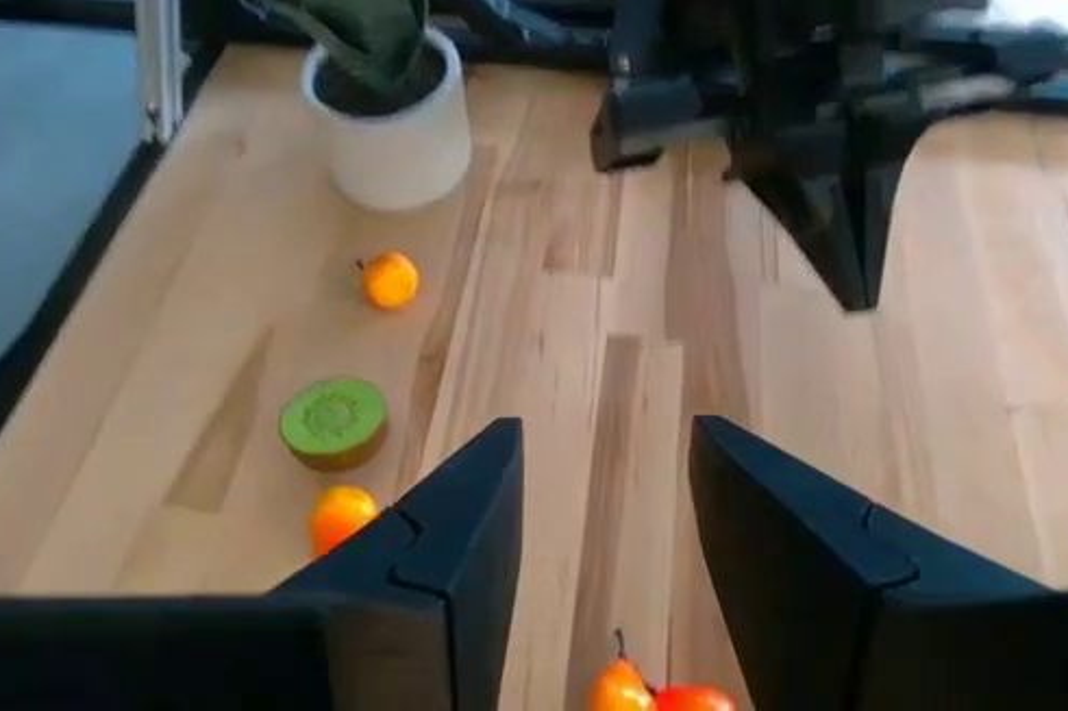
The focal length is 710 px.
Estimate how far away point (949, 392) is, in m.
0.39
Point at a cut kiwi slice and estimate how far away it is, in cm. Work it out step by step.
Pixel: (336, 409)
Edge pixels: (281, 425), (383, 425)
Size in the image = 383 − 281 = 102 px
True size ≈ 5.1 cm
Depth = focal length × true size ÷ size in the image = 710 × 5.1 ÷ 102 = 35.5 cm
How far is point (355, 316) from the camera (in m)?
0.42
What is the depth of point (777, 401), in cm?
38.7
